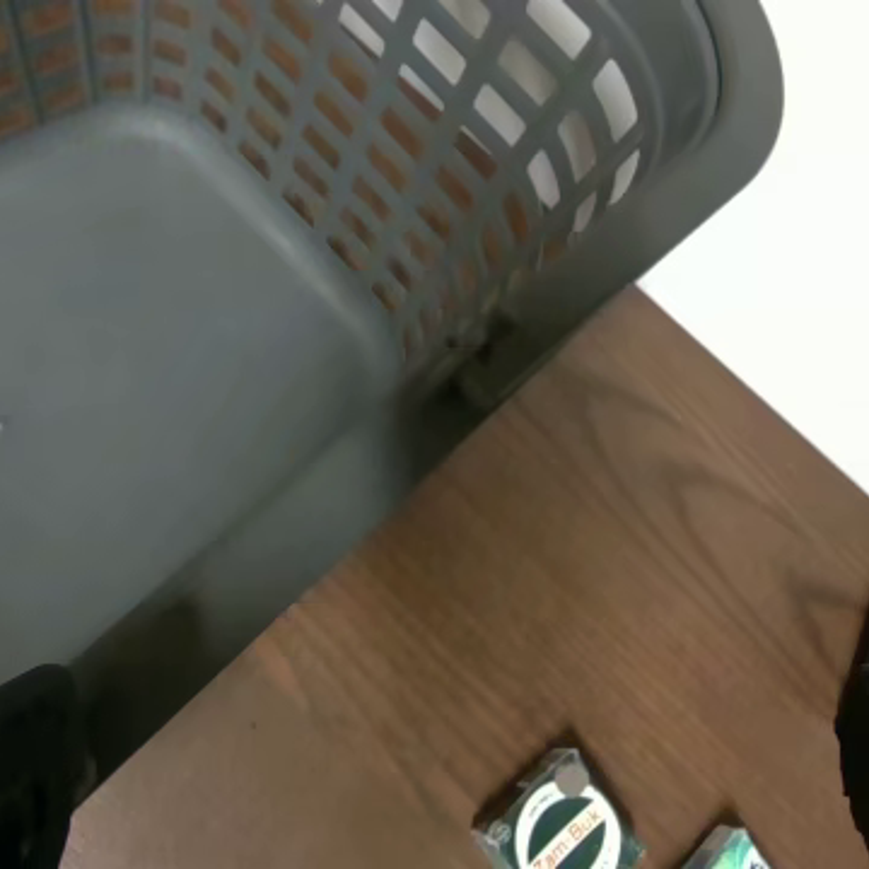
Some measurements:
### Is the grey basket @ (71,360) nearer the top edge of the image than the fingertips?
Yes

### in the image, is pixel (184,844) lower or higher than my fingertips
Lower

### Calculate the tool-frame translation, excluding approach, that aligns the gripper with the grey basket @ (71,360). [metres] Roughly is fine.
0.18 m left, then 0.06 m down

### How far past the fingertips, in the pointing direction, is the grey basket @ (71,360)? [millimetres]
Around 272 mm

